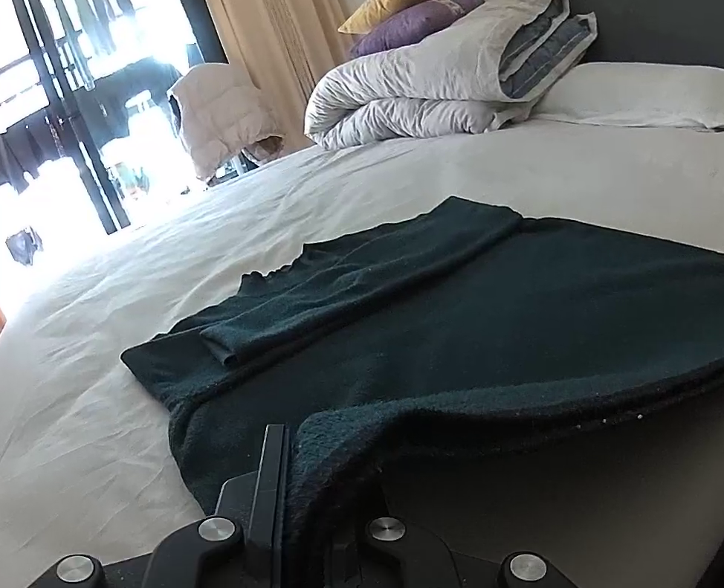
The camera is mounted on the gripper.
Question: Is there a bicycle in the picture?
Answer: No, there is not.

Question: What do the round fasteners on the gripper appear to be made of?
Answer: Metal

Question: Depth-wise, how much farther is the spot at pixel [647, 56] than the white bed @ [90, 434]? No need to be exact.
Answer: 0.67 metres

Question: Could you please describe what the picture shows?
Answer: A black gripper is positioned at the edge of a dark green garment laid on a white bed, with folded bedding, pillows and a bright window in the background.

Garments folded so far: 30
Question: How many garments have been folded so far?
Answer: So far, 30 garments have been folded.

